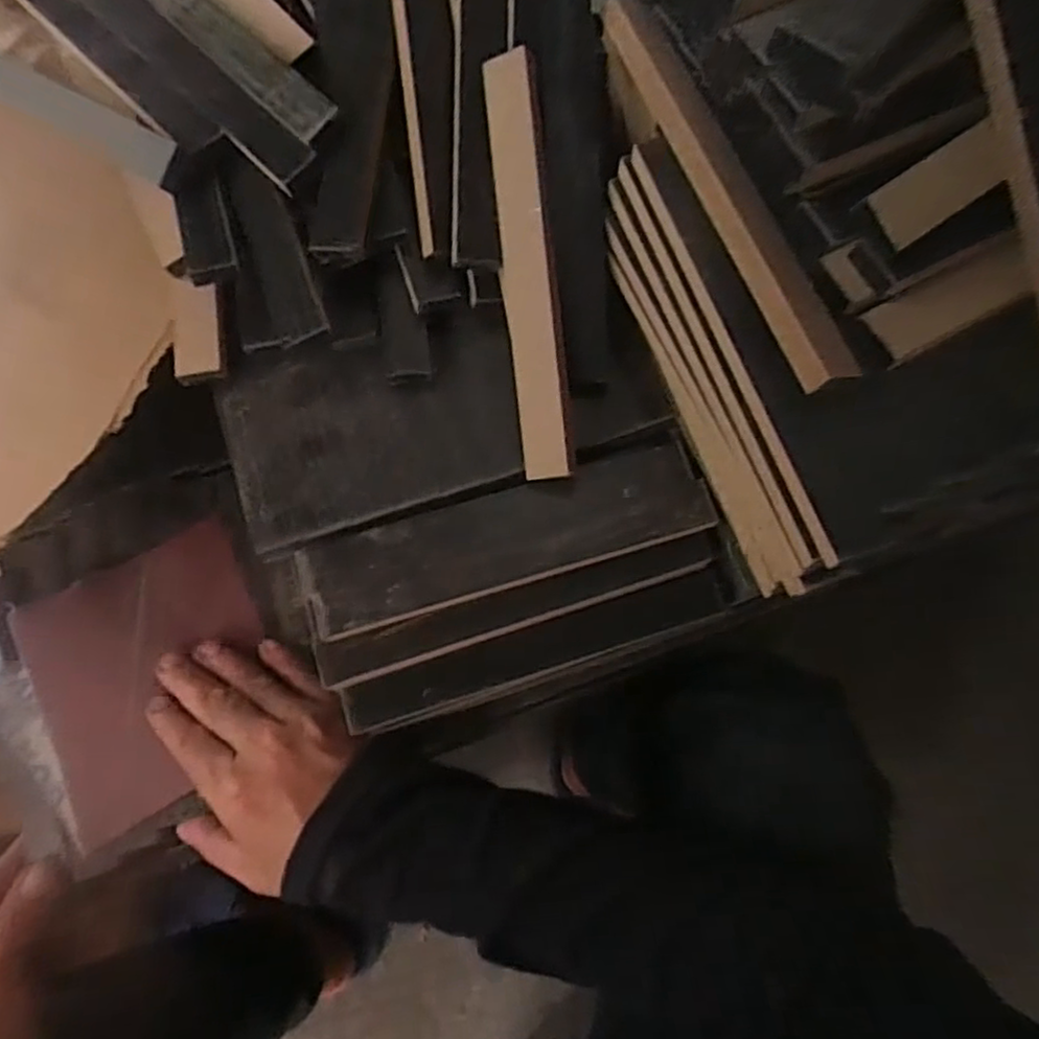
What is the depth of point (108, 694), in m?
0.37
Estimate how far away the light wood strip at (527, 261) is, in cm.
30.3
